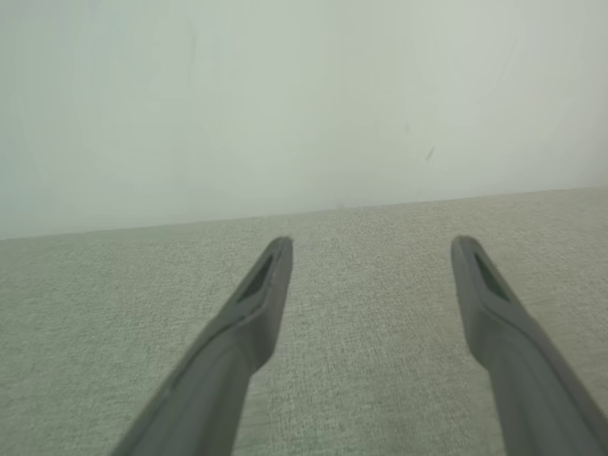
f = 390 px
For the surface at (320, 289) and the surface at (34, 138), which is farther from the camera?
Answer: The surface at (34, 138).
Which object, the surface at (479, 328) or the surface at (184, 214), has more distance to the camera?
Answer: The surface at (184, 214).
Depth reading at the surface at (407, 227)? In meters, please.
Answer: 0.296 metres.
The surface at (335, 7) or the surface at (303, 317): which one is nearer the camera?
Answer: The surface at (303, 317).
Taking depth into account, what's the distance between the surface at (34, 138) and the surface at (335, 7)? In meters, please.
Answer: 0.362 metres.
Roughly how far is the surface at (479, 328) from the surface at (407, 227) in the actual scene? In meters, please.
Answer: 0.221 metres.
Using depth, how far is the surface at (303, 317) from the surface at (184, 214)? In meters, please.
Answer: 0.354 metres.
